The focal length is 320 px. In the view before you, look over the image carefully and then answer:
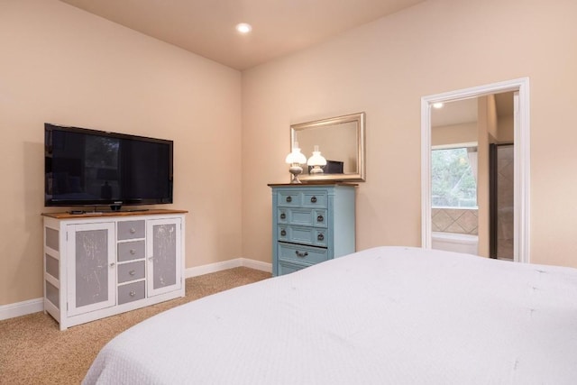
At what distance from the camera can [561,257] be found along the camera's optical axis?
7.79 ft

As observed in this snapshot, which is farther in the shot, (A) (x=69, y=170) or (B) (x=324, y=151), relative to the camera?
(B) (x=324, y=151)

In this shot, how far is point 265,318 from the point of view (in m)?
0.85

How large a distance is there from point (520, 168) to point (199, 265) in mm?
3451

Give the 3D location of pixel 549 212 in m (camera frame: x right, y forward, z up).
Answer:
(1.93, 2.40, -0.15)

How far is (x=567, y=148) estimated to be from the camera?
7.65ft

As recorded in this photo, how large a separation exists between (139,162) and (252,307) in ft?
8.89

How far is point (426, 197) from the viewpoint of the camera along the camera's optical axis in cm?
296

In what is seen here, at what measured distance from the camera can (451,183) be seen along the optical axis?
5.26 meters

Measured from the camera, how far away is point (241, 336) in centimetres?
75

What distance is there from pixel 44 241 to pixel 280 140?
2.63 meters

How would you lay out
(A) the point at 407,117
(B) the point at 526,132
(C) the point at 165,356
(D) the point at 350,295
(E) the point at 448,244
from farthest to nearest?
(E) the point at 448,244 > (A) the point at 407,117 > (B) the point at 526,132 > (D) the point at 350,295 > (C) the point at 165,356

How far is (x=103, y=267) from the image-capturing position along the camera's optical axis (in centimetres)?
266

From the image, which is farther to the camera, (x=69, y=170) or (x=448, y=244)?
(x=448, y=244)

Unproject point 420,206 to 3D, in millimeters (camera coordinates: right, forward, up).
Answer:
(1211, 2980, -124)

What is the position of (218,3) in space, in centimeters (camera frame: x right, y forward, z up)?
(-63, 293, 170)

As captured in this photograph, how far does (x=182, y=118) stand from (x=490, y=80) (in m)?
3.15

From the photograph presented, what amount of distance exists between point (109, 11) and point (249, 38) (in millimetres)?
1361

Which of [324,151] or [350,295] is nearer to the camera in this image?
[350,295]

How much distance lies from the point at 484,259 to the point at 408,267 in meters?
0.48

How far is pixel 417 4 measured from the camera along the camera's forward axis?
2971mm

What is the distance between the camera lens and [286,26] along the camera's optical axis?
3.36 m

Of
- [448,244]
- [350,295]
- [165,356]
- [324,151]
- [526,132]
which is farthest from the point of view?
[448,244]
